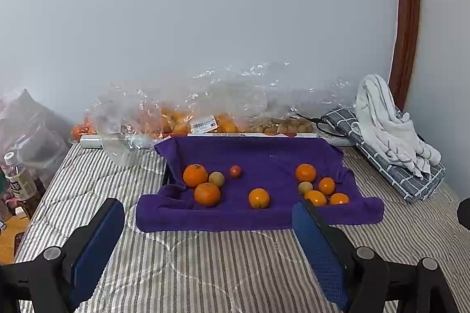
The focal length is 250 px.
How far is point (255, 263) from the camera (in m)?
0.30
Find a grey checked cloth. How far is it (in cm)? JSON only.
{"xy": [413, 189], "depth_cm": 36.6}
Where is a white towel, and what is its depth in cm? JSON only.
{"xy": [391, 133], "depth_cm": 44.9}
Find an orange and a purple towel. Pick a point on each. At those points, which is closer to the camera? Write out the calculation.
Orange: at (207, 194), depth ~ 38.1 cm
Purple towel: at (268, 161), depth ~ 49.9 cm
Comparison: 38.1 < 49.9
Closer to the camera: orange
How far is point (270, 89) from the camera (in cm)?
58.3
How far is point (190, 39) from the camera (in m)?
0.59
